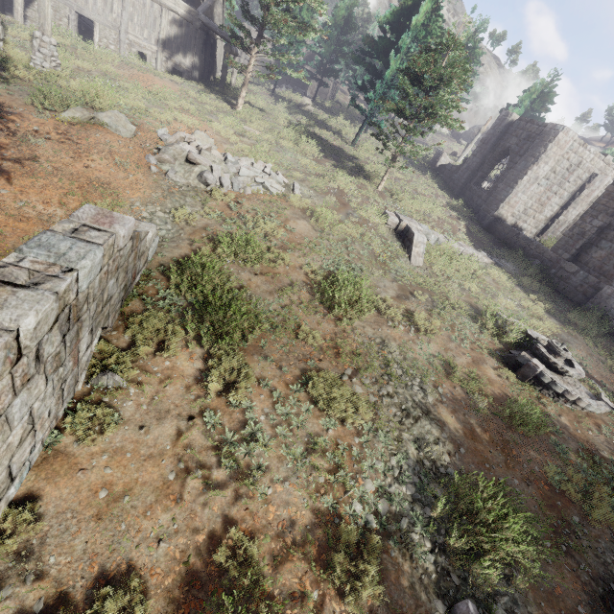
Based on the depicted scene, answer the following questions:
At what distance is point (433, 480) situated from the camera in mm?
6074

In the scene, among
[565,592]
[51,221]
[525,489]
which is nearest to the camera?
[565,592]

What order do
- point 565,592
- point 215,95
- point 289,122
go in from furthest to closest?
point 289,122, point 215,95, point 565,592

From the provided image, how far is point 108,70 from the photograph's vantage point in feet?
53.5

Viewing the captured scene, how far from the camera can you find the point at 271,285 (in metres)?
8.93

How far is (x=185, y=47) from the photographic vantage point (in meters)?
21.7

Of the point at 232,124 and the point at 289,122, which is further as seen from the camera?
the point at 289,122

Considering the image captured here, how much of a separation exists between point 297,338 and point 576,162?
24106mm

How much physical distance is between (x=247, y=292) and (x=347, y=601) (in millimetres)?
6426

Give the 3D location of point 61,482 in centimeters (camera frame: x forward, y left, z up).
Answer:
(429, 342, -244)

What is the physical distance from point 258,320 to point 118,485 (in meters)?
4.29

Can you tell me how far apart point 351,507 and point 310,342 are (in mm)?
3724

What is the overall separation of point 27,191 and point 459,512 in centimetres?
1183

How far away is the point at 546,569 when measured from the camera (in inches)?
208

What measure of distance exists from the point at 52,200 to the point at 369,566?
10.4 m

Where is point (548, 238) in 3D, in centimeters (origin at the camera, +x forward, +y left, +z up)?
(2322, -1825, 519)

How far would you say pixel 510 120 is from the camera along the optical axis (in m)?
22.1

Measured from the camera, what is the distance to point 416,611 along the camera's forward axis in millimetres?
4414

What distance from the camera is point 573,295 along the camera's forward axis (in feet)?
53.3

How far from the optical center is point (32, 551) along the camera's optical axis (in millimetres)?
3719

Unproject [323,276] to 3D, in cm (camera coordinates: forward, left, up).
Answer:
(1019, -56, 100)

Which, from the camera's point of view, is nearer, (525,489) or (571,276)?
(525,489)

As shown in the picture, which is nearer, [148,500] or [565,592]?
[148,500]
